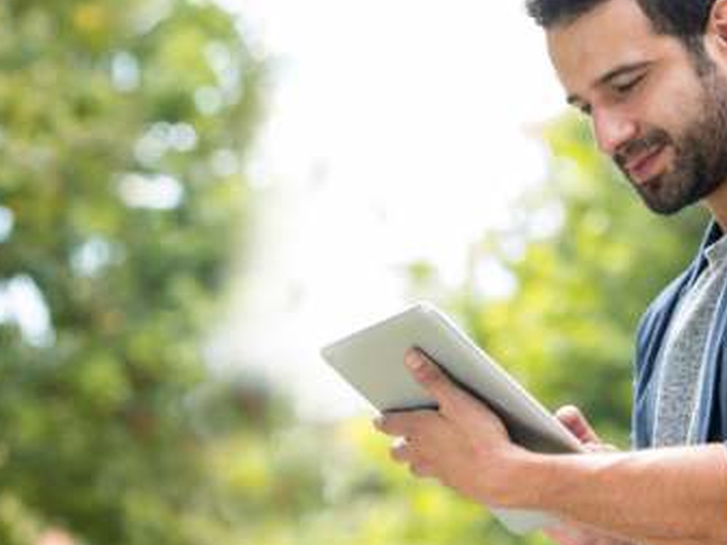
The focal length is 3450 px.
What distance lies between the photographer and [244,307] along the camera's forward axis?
2600cm

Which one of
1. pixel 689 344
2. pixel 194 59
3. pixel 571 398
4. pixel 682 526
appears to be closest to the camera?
pixel 682 526

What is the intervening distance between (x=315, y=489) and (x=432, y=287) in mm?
9416

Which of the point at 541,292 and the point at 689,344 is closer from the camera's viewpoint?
the point at 689,344

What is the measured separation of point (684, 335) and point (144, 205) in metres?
22.0

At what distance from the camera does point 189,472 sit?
27.3m

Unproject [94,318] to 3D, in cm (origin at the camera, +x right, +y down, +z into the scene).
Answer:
(-196, 33, 2509)

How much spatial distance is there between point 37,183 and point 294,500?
9932mm

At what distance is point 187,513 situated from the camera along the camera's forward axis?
28009mm

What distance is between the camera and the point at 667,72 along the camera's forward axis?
3.63 metres

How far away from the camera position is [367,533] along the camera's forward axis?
27185 mm

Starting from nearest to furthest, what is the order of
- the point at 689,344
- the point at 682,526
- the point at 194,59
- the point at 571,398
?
the point at 682,526 < the point at 689,344 < the point at 571,398 < the point at 194,59

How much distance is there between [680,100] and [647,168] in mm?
80

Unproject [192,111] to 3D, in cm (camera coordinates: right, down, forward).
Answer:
(-130, -122, 2615)

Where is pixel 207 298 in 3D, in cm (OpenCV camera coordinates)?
(-116, 19, 2557)

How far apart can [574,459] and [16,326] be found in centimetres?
2093

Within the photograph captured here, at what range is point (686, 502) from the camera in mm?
3222

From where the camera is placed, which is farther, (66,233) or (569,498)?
(66,233)

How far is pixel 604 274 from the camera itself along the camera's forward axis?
22065mm

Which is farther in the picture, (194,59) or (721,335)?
(194,59)

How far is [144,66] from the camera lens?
85.5ft

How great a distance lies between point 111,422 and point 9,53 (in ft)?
9.61

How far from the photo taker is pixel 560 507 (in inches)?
133
